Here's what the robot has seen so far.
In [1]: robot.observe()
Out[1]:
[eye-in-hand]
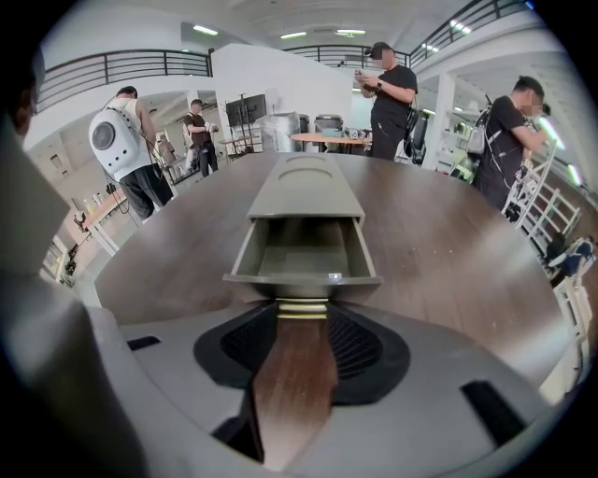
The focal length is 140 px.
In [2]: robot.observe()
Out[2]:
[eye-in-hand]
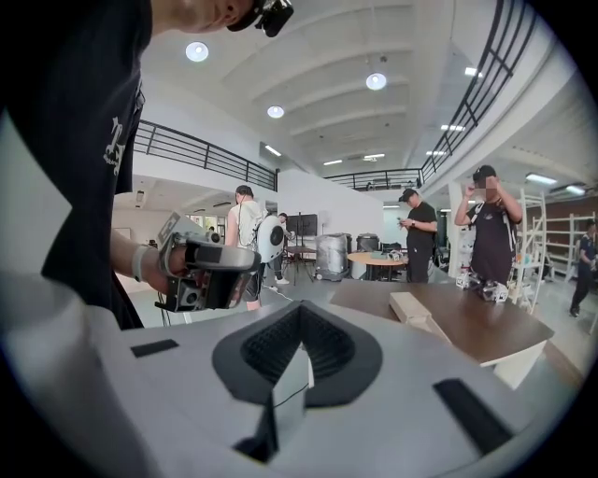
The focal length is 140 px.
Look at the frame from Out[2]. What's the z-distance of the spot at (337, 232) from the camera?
~444.6 cm
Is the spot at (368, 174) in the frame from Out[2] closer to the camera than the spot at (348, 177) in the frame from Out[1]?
No
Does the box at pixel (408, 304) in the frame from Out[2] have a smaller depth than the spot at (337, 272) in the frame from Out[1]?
No
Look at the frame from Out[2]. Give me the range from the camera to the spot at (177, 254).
~16.4 cm
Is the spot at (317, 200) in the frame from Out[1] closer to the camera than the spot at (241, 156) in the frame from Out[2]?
Yes
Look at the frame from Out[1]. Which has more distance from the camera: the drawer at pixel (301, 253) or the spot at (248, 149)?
The spot at (248, 149)
